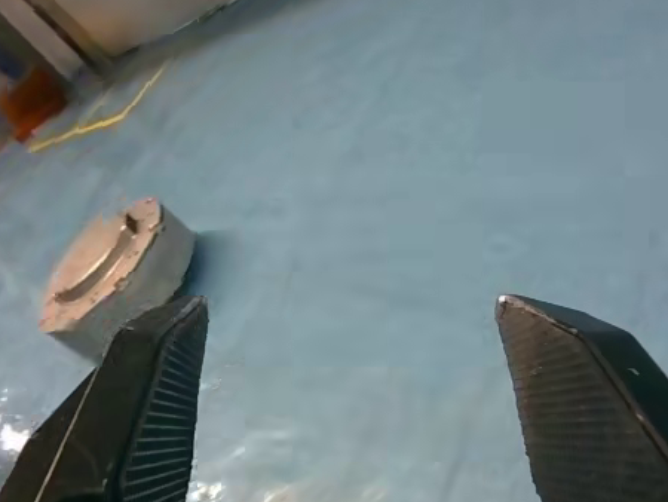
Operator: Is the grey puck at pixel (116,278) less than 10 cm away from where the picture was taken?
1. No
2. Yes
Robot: 1
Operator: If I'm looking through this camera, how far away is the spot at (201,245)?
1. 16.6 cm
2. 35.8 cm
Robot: 2
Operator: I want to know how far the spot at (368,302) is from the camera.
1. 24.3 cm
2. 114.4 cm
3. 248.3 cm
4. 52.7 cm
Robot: 1
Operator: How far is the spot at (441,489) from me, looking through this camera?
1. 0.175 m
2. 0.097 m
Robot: 1
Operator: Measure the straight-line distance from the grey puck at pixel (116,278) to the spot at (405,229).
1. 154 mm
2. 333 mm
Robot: 1
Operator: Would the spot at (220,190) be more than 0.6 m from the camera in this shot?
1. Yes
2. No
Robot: 2
